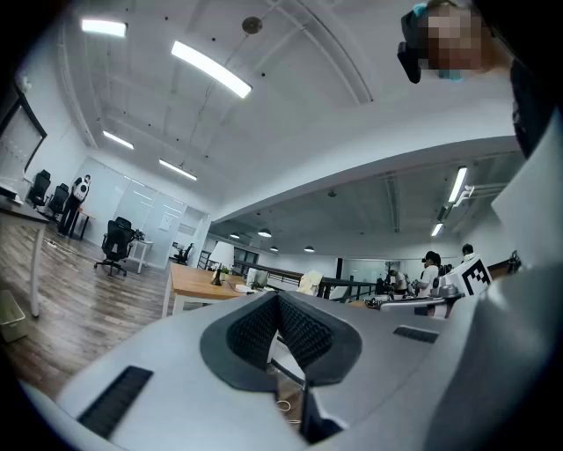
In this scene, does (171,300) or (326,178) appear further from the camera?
(171,300)

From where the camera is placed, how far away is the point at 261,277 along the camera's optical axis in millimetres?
1418

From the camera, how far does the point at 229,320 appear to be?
56 mm

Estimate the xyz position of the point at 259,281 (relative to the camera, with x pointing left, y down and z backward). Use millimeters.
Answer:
(209, 612, -1384)

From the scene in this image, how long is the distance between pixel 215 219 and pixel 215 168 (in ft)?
5.943

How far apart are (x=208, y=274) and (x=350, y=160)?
208.8 cm

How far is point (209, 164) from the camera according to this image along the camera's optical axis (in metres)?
3.899

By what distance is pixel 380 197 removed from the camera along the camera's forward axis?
3221mm

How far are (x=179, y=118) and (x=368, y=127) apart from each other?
162.98 inches

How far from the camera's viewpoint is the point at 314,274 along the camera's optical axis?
1189 millimetres

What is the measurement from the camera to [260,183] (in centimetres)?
282.7

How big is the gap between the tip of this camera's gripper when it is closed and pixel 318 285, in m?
1.184

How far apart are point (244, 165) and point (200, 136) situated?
1.518 m

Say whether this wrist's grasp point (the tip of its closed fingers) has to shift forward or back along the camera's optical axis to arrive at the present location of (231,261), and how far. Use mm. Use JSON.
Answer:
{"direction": "forward", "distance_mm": 961}

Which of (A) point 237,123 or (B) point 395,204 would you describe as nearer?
(A) point 237,123

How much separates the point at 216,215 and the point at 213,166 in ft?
5.637

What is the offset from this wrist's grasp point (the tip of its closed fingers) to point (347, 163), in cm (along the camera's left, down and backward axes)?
(-79.3, -78.0, -124.7)

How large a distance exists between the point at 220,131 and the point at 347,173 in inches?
125.49

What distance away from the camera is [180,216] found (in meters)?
4.037

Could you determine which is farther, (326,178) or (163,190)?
(163,190)

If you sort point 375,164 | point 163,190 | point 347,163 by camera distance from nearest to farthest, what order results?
1. point 375,164
2. point 347,163
3. point 163,190

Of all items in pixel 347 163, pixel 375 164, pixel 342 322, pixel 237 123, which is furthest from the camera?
pixel 237 123

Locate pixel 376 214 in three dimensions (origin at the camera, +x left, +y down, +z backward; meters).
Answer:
(-3.310, -0.387, -3.926)

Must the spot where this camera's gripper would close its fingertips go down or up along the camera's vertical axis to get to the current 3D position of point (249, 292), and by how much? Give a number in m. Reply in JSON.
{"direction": "down", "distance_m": 0.467}

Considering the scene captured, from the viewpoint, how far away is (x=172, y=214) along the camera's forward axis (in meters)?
3.832

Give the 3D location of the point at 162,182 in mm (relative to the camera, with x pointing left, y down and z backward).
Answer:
(3917, -1448, -3487)

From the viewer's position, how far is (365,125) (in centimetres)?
130.9
